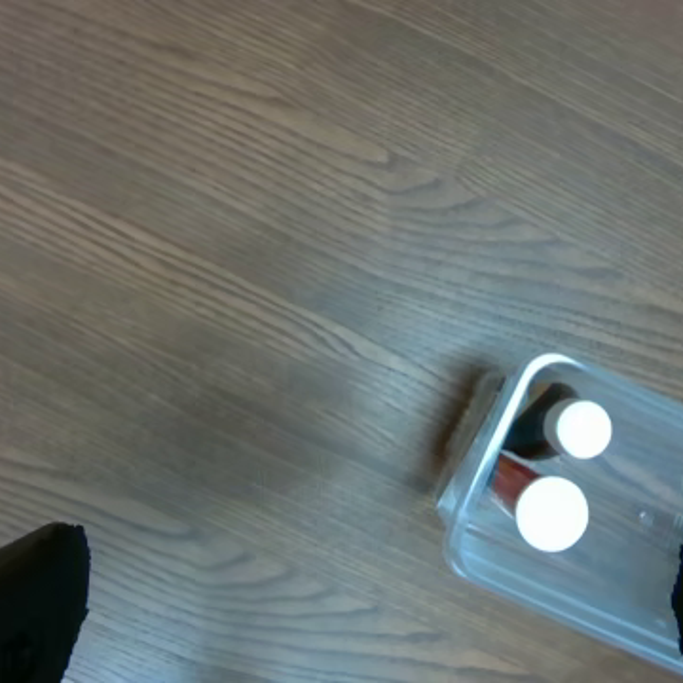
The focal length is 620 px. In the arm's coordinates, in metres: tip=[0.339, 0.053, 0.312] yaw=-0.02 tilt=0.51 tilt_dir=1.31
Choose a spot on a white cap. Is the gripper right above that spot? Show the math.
White cap: pixel (553, 503)
Spot straight below the gripper: (315, 411)
Gap right in the image ~ 0.106 m
Gap up in the image ~ -0.033 m
Image right, in the arm's axes = (cos(yaw), sin(yaw)) = (cos(-0.02), sin(-0.02)) = (1.000, -0.020)
Image up, in the arm's axes = (-sin(yaw), cos(yaw)) = (0.020, 1.000)
Move = gap right * image right + gap up * image up = 0.106 * (1.000, -0.020) + (-0.033) * (0.020, 1.000) = (0.105, -0.035) m
Target = tip + move = (0.339, 0.053) + (0.105, -0.035) = (0.444, 0.018) m
Length of the move = sqrt(0.105**2 + (-0.035)**2) = 0.111 m
Lined up (within 0.02 m)? 0.111 >= 0.02, so no
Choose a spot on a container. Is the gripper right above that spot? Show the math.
Container: pixel (678, 480)
Spot straight below the gripper: (315, 411)
Gap right in the image ~ 0.259 m
Gap up in the image ~ -0.051 m
Image right, in the arm's axes = (cos(yaw), sin(yaw)) = (cos(-0.02), sin(-0.02)) = (1.000, -0.020)
Image up, in the arm's axes = (-sin(yaw), cos(yaw)) = (0.020, 1.000)
Move = gap right * image right + gap up * image up = 0.259 * (1.000, -0.020) + (-0.051) * (0.020, 1.000) = (0.258, -0.056) m
Target = tip + move = (0.339, 0.053) + (0.258, -0.056) = (0.597, -0.003) m
Length of the move = sqrt(0.258**2 + (-0.056)**2) = 0.264 m
Lined up (within 0.02 m)? 0.264 >= 0.02, so no
